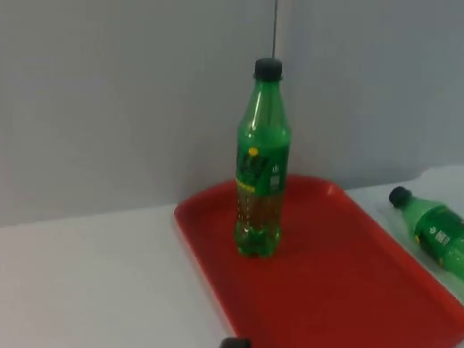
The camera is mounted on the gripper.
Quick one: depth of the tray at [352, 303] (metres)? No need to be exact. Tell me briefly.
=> The scene depth at the tray at [352, 303] is 0.62 meters.
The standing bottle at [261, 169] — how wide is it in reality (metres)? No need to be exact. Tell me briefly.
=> The standing bottle at [261, 169] is roughly 0.06 meters across.
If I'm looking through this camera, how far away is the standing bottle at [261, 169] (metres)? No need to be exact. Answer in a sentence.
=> Seen from the camera, the standing bottle at [261, 169] lies at a depth of 0.60 meters.
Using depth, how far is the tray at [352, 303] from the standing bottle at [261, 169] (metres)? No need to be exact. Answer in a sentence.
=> Taking depth into account, the tray at [352, 303] and the standing bottle at [261, 169] are 0.18 meters apart.
